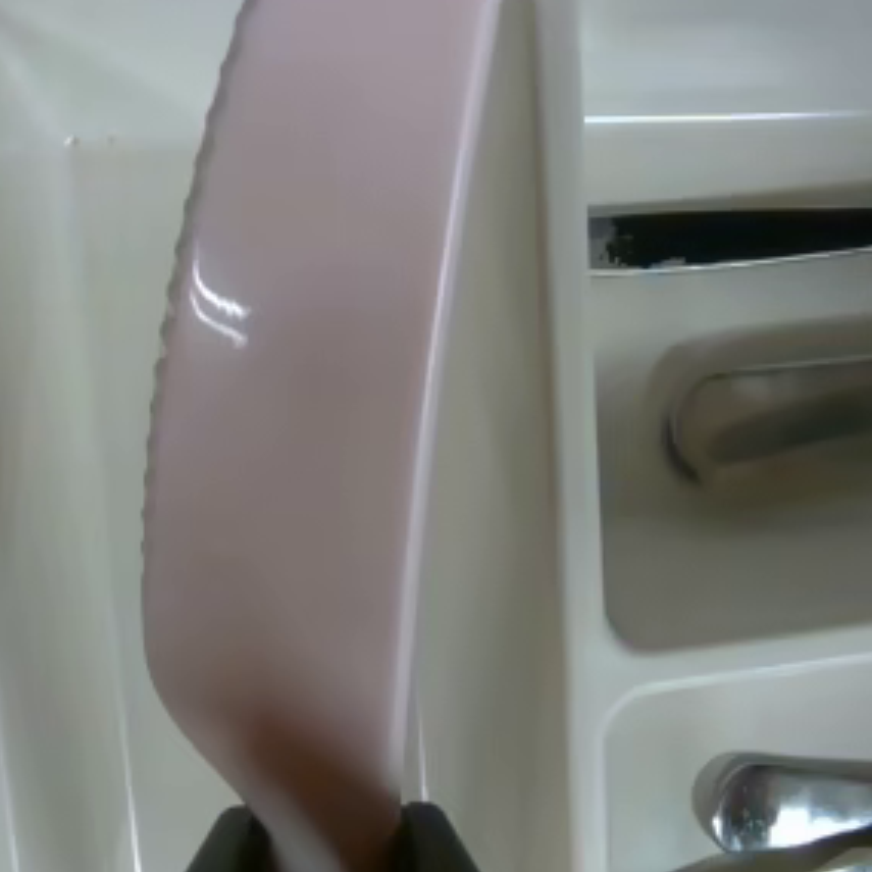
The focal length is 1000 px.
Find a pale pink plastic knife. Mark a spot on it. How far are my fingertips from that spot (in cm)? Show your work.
Where the fingertips would meet: pixel (332, 859), depth: about 9.5 cm
Pale pink plastic knife: pixel (322, 218), depth: about 6.8 cm
Forward = object depth - fingertip depth = 6.8 - 9.5 = -2.7 cm
Right of the fingertips: about 0.0 cm
Down from the fingertips: about -5.3 cm
Distance = sqrt(forward^2 + right^2 + down^2) = sqrt((-2.7)^2 + 0.0^2 + (-5.3)^2) = 5.9 cm
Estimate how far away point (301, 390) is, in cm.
7.2
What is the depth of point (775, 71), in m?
0.169
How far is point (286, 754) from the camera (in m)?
0.082
